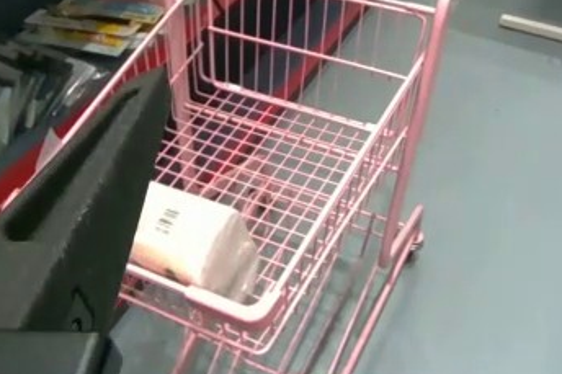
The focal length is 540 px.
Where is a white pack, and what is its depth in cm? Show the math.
Pixel: (188, 244)
Endpoints: (184, 284), (211, 201)
Size in pixels = √((211 - 184)² + (284 - 201)²) = 87 px
Actual size ≈ 7.6 cm
Distance from the camera = focal length · actual size / size in pixels = 540 · 7.6 / 87 = 47.2 cm
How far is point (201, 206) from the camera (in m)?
0.507
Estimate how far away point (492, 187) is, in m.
1.389
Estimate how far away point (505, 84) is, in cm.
165.2
